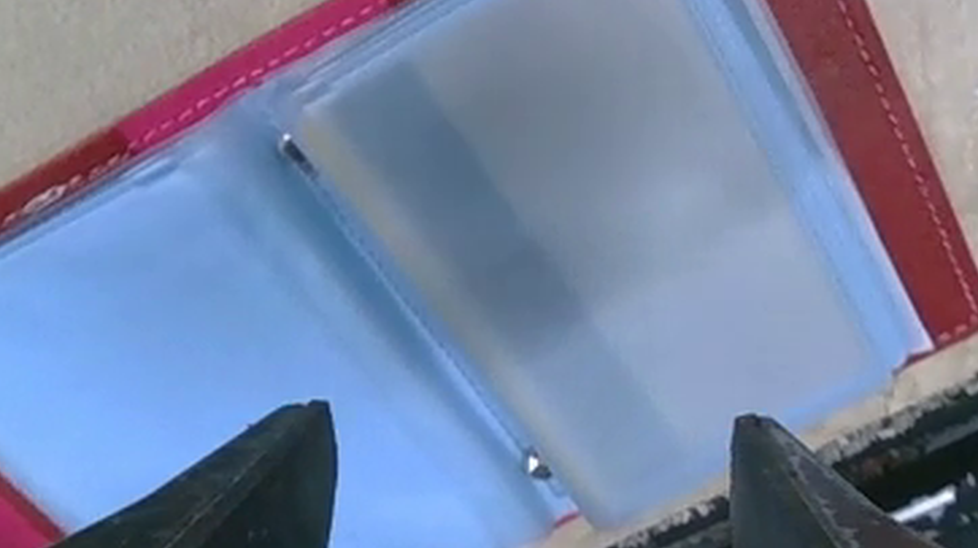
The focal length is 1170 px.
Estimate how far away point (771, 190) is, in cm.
17.3
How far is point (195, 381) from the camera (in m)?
0.18
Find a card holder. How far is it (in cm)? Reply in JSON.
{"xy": [503, 214], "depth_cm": 17.1}
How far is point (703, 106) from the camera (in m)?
0.16
